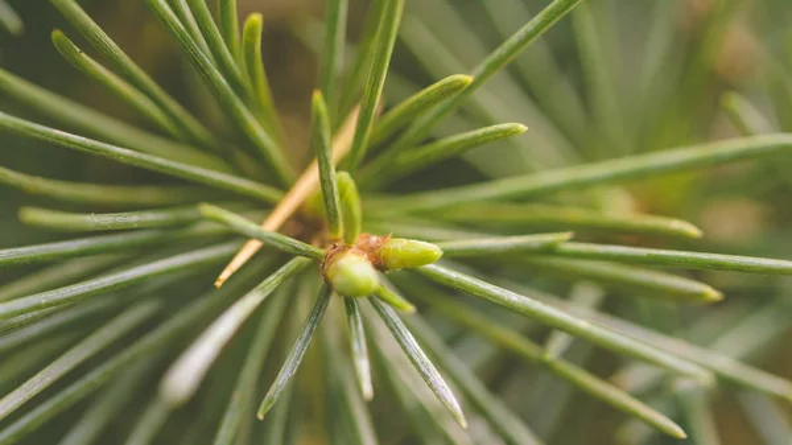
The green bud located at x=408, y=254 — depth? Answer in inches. 2.6 inches.
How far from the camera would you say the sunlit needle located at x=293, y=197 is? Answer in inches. 3.1 inches.
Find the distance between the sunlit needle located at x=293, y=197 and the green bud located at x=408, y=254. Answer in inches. 0.6 inches.
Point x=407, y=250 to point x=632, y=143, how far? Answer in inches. 1.8 inches.
